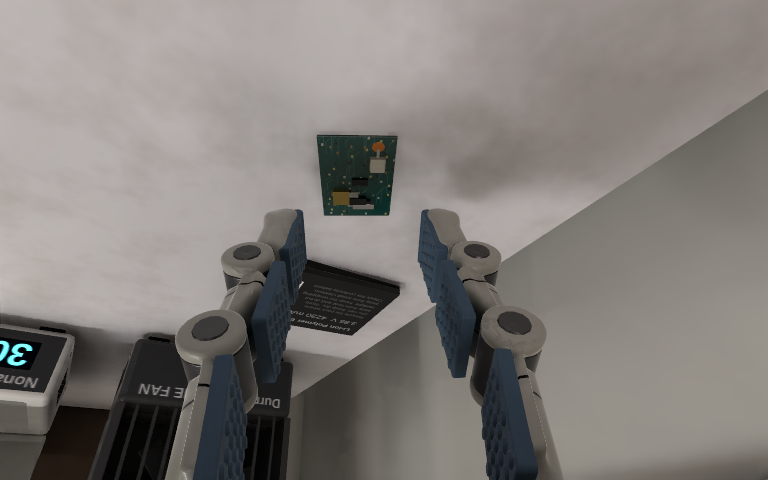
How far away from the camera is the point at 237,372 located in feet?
0.305

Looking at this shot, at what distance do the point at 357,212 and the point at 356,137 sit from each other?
0.043 m

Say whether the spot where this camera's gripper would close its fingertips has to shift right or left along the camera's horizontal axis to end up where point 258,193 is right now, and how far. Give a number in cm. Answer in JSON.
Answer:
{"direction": "left", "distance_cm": 4.6}

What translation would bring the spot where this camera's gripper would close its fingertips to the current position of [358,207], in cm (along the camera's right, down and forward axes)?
(-0.4, -2.1, 4.1)

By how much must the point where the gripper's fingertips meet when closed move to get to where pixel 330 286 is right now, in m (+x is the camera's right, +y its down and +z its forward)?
(-0.022, 0.018, 0.085)

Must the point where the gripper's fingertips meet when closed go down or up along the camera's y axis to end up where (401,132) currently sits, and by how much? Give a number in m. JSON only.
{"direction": "up", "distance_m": 0.047}

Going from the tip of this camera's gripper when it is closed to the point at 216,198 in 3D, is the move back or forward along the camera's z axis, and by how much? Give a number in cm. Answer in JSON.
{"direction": "forward", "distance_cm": 3.7}

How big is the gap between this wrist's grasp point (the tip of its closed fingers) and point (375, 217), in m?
0.055

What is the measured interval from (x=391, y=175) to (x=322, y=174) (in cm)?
2.8

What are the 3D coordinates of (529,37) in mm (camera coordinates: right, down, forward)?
(45, -62, 126)

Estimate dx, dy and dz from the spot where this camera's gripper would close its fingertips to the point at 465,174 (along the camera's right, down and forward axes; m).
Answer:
(0.041, -0.035, 0.032)

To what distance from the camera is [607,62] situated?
13.4 cm

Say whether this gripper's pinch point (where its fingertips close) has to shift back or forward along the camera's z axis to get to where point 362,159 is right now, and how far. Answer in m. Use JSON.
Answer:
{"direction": "forward", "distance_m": 0.021}

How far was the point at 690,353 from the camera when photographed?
0.202 meters

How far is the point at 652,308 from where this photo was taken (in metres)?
0.223

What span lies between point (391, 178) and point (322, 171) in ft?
0.093

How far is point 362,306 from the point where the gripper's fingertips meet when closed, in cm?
11.1

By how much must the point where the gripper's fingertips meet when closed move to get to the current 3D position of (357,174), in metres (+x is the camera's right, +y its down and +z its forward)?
(-0.004, -0.034, 0.028)

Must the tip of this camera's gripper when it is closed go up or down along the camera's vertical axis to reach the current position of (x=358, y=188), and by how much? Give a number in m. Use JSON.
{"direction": "up", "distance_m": 0.029}

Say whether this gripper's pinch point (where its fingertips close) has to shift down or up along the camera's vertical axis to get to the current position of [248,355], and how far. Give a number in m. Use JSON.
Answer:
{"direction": "down", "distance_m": 0.020}
